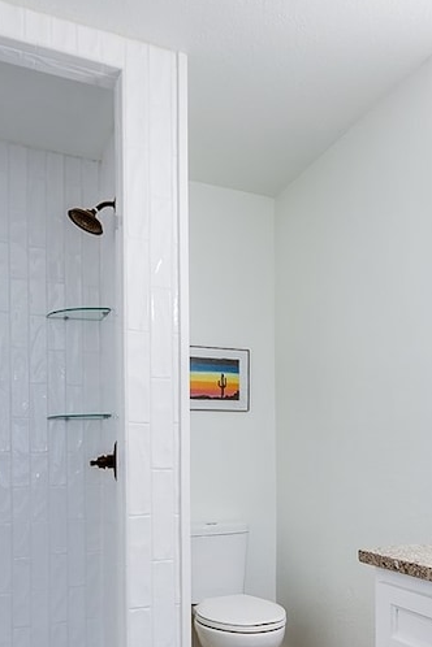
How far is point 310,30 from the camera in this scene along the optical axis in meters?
2.22

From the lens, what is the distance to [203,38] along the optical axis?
7.58ft

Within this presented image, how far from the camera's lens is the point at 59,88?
2.58m

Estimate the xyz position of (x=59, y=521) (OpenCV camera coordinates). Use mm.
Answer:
(-675, 856, 2821)

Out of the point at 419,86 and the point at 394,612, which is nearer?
the point at 394,612

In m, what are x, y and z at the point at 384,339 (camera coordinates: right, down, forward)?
(0.62, 0.06, 2.43)

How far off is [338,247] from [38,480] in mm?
1597

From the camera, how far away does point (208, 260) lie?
3.30m

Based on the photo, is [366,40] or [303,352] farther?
[303,352]

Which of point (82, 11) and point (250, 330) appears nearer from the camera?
point (82, 11)

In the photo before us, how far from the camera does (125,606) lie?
202cm

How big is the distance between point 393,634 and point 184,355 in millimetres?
1174

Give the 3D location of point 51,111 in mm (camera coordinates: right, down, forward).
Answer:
(-604, -769, 2724)

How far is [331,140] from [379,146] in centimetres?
36

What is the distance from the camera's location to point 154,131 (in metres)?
2.34

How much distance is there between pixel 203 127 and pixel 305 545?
1.83m

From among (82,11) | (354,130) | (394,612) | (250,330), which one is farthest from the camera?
(250,330)

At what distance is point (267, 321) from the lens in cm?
337

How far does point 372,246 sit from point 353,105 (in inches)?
20.8

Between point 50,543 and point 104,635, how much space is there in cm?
47

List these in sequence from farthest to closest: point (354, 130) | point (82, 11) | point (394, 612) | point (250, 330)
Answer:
point (250, 330)
point (354, 130)
point (82, 11)
point (394, 612)

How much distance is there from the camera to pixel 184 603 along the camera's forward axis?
2.08 meters

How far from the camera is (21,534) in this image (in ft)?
9.02
